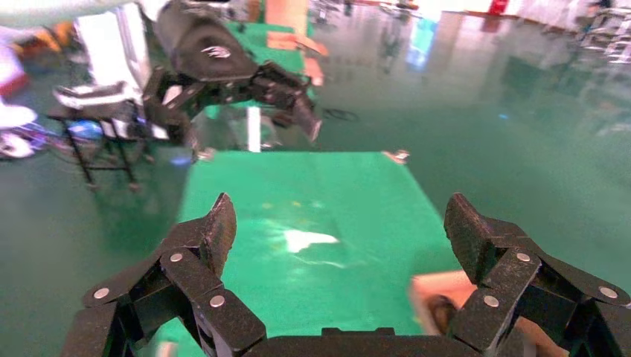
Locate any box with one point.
x=440, y=285

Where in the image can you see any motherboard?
Not in the image

